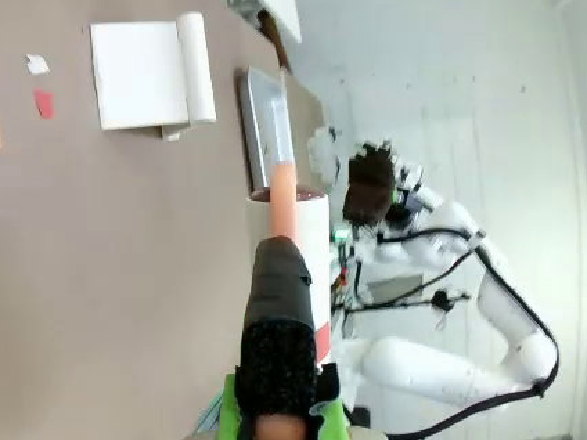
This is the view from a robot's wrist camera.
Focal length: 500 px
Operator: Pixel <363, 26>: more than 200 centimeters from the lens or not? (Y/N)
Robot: Y.
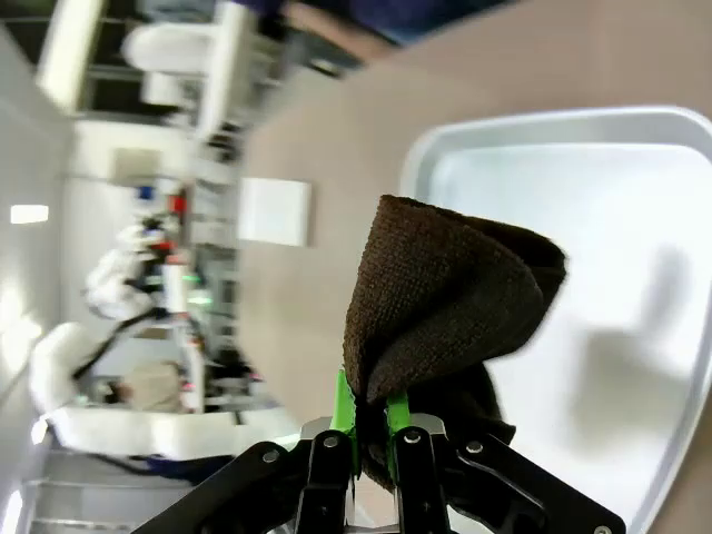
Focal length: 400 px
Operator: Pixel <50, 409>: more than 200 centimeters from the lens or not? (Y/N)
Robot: N.
